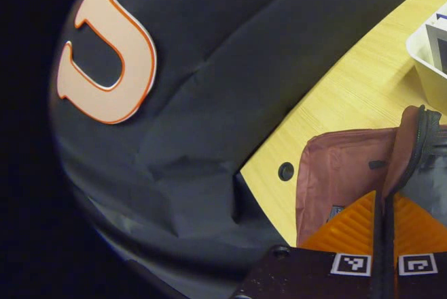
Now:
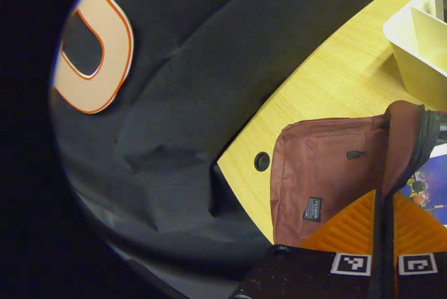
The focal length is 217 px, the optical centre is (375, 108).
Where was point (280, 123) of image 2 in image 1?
[305, 135]
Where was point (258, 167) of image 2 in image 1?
[282, 176]
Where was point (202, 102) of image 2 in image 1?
[226, 114]
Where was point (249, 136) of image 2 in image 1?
[273, 147]
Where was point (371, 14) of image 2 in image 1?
[391, 26]
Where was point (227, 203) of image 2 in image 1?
[249, 211]
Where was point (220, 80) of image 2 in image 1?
[244, 94]
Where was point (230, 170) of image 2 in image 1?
[254, 179]
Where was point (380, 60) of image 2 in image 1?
[402, 72]
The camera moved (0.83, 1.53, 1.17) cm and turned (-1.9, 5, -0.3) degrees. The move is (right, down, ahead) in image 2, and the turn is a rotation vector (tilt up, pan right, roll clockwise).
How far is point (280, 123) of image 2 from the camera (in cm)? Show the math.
Match in image 1: (305, 135)
Lens distortion: too large to triangulate
Depth ≈ 48.8 cm
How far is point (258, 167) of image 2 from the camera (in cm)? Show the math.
Match in image 1: (282, 176)
Lens distortion: too large to triangulate
Depth ≈ 44.7 cm
